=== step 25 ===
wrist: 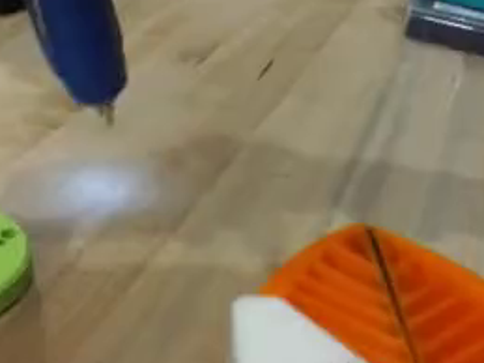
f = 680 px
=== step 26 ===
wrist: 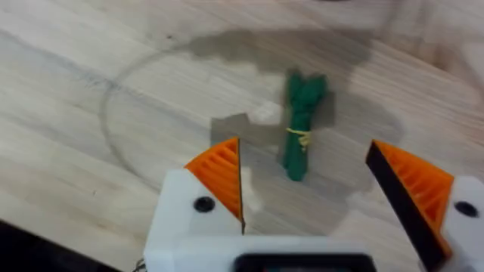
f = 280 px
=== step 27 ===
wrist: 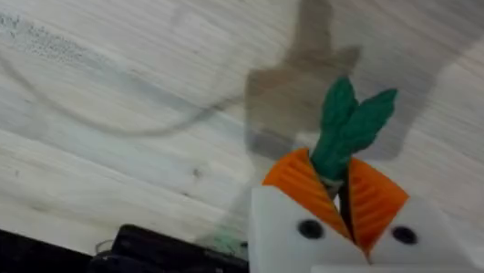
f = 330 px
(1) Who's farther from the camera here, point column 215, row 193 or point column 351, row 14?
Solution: point column 215, row 193
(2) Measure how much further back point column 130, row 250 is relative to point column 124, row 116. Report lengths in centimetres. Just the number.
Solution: 8
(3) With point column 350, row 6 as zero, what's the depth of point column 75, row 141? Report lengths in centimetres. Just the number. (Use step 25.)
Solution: -34
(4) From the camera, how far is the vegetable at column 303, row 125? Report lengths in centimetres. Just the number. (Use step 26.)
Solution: 26
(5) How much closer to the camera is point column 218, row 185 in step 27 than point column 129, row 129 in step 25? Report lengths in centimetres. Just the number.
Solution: 29
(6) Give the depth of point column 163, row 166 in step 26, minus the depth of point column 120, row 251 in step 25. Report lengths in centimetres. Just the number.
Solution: -12
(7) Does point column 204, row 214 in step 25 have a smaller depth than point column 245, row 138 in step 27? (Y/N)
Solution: N.
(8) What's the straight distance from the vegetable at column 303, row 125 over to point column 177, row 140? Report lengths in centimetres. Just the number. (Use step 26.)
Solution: 13
